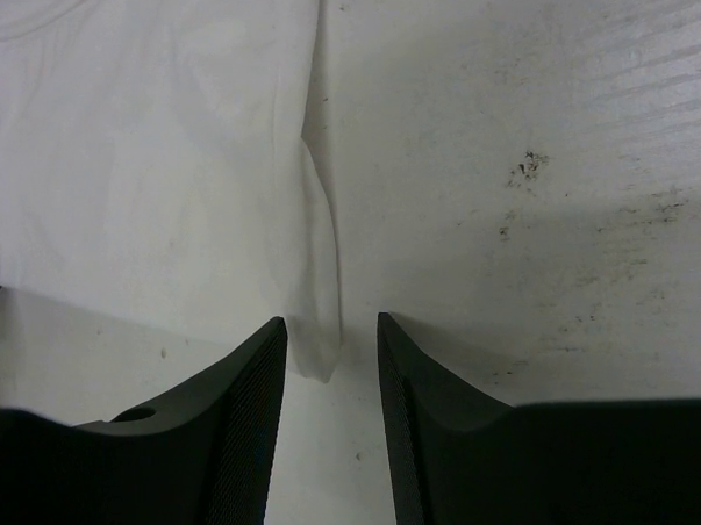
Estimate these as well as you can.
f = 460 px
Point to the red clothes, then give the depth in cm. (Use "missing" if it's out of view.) missing
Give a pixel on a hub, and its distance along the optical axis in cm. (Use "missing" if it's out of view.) missing
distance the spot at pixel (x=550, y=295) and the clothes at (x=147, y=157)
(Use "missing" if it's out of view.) Looks like 18.9 cm.
